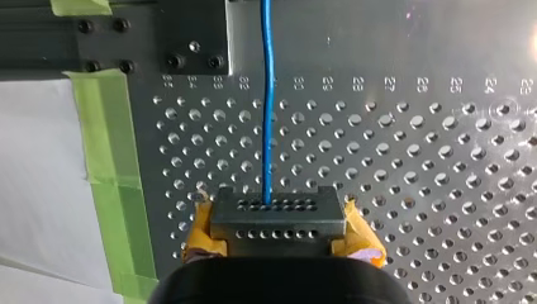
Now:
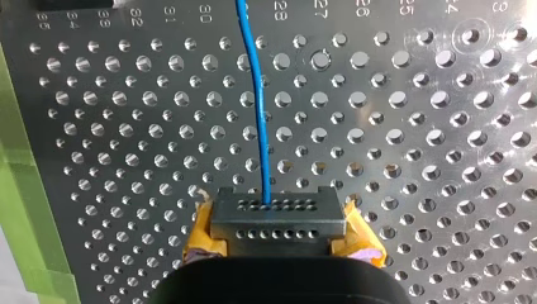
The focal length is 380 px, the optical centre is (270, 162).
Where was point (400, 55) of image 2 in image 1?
[449, 119]
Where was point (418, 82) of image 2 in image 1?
[462, 140]
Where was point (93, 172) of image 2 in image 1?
[191, 196]
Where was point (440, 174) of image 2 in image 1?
[475, 208]
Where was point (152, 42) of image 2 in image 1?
[255, 100]
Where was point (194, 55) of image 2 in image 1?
[287, 111]
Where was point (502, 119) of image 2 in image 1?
[524, 170]
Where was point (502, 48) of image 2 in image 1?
[526, 119]
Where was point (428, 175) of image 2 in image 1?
[466, 209]
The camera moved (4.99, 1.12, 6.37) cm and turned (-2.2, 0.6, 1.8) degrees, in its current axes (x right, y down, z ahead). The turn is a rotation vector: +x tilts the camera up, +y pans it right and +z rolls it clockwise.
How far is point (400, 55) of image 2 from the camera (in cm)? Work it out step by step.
In image 1: (449, 119)
Lens distortion: small
With the camera's turn undone = (449, 119) rotated by (2.2, -0.6, -1.8) degrees = (443, 99)
Parallax in y = 99 - 55 = 44 px
Pixels from centre = 99 - 162 = -63 px
Depth = (focal length * move down - pixels from centre * move ahead) / parallax = (380 * 1.12 - (-63) * 6.37) / 44 = (425.6 - (-401.31)) / 44 = 826.91 / 44 = 18.8 cm
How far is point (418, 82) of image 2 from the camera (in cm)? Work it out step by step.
In image 1: (462, 140)
Lens distortion: small
With the camera's turn undone = (462, 140) rotated by (2.2, -0.6, -1.8) degrees = (457, 120)
Parallax in x = 457 - 418 = 39 px
Pixels from centre = 457 - 270 = 187 px
Depth = (focal length * move right - pixels from centre * move ahead) / parallax = (380 * 4.99 - 187 * 6.37) / 39 = (1896.2 - 1191.19) / 39 = 705.01 / 39 = 18.1 cm
